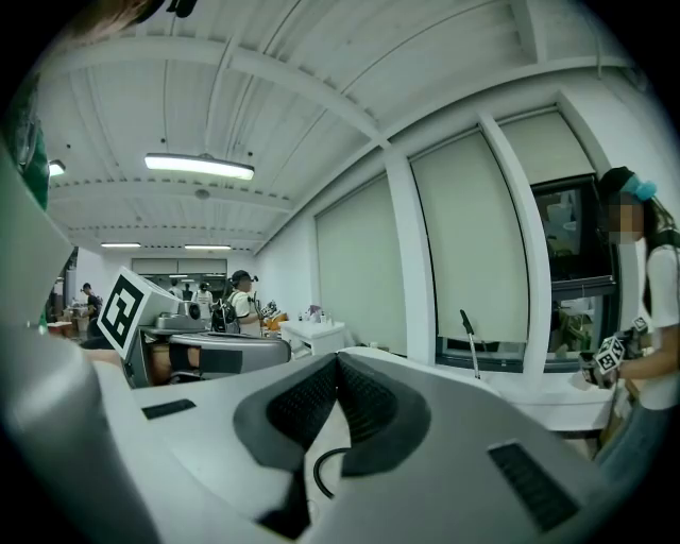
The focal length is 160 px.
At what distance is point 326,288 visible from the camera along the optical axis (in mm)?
2466

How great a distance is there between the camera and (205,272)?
373.7 centimetres

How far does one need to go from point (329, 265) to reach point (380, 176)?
140.0 centimetres

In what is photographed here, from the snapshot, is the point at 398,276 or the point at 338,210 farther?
the point at 338,210

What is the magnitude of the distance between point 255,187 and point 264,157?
2.193 ft

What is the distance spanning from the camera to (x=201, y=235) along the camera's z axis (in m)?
3.123

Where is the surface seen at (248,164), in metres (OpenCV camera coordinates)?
(-1.145, -1.370, 1.607)

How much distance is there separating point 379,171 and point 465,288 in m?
1.531

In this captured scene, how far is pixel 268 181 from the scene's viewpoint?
2031mm

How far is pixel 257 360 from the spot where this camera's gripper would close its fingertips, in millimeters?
59

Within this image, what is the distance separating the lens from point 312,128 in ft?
4.187

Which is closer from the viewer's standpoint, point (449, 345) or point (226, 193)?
point (449, 345)

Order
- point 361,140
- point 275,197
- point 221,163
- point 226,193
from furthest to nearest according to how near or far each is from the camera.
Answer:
point 275,197, point 226,193, point 361,140, point 221,163

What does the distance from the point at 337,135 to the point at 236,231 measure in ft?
11.360

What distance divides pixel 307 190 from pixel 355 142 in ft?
3.474

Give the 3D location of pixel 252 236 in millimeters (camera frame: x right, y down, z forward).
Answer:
(-2321, -1000, 3884)

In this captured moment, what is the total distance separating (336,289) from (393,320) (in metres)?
0.960

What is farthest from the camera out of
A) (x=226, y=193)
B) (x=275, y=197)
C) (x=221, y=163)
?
(x=275, y=197)

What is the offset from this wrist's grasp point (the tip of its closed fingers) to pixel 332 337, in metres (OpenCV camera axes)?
(-0.088, 0.678, 1.679)

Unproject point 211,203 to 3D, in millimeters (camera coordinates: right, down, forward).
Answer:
(-2241, -1238, 2237)

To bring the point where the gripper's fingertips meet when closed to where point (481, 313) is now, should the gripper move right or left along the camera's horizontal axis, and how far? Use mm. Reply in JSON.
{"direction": "right", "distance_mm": 1127}

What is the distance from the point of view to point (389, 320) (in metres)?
1.661

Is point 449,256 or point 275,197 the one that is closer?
point 449,256

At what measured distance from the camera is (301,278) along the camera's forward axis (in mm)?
2759

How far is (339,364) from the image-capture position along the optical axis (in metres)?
0.104

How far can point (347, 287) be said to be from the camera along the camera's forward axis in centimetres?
213.6

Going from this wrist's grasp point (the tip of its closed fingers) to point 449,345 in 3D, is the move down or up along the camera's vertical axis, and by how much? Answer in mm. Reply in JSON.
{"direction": "down", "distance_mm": 640}
